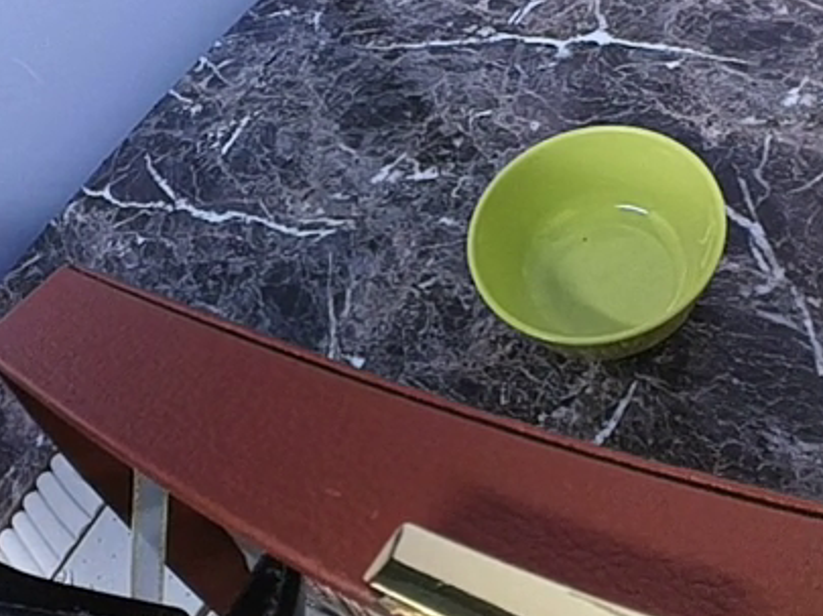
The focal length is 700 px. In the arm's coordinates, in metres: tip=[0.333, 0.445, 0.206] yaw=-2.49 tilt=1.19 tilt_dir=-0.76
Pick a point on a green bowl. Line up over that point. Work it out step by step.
Green bowl: at (596, 234)
Spot straight below the gripper: (365, 579)
Gap right in the picture ≈ 0.048 m
Gap up in the picture ≈ 0.187 m
Picture right, in the arm's axes = (cos(yaw), sin(yaw)) = (cos(-2.49), sin(-2.49)) = (-0.795, -0.606)
Picture up, in the arm's axes = (-sin(yaw), cos(yaw)) = (0.606, -0.795)
Move = gap right · picture right + gap up · picture up = 0.048 · (-0.795, -0.606) + 0.187 · (0.606, -0.795) = (0.075, -0.178) m
New position = tip + move = (0.333, 0.445) + (0.075, -0.178) = (0.408, 0.267) m
Length of the move = √(0.075² + (-0.178)²) = 0.193 m
Already lined up (within 0.02 m)? 0.193 ≥ 0.02, so no
